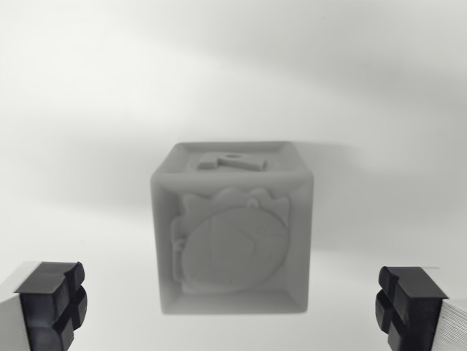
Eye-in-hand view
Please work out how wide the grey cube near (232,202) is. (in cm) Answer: 5.3 centimetres
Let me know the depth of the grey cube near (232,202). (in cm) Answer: 12.4 centimetres
